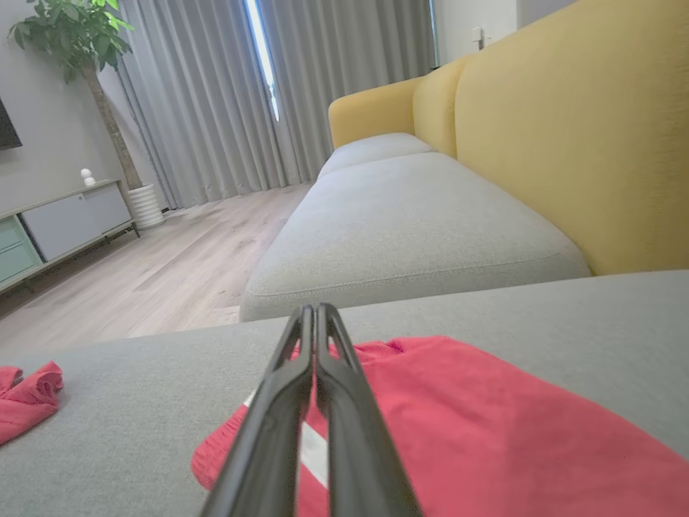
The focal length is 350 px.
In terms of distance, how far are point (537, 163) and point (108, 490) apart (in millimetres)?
814

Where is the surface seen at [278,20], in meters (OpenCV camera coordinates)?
(-0.577, -2.047, 3.139)

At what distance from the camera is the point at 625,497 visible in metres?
0.139

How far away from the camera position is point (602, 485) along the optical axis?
0.470ft

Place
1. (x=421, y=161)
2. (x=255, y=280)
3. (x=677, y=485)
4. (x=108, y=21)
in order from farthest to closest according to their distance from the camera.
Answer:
(x=108, y=21) > (x=421, y=161) > (x=255, y=280) > (x=677, y=485)

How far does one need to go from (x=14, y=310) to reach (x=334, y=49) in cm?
307.9

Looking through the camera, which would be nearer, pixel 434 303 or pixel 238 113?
pixel 434 303

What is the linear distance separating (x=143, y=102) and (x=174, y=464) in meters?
4.035

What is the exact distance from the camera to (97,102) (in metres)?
2.736

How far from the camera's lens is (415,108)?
2.383 m

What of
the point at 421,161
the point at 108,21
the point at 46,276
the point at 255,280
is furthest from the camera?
the point at 108,21

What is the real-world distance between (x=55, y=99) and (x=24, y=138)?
1.629ft

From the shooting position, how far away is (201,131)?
349.1 centimetres

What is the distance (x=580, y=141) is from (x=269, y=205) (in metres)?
2.538

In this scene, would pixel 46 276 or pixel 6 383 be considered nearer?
pixel 6 383

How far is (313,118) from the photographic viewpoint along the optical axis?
341.5cm

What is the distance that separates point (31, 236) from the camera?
1865mm

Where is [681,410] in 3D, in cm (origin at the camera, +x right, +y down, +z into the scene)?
(20.2, 9.1, 21.4)

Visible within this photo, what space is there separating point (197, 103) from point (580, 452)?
3.921 m

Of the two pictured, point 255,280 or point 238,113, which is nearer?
point 255,280

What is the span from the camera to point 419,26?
312.3 cm

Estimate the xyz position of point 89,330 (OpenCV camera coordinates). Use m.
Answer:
(-1.045, 0.293, 1.333)

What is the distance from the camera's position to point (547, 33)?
699 millimetres
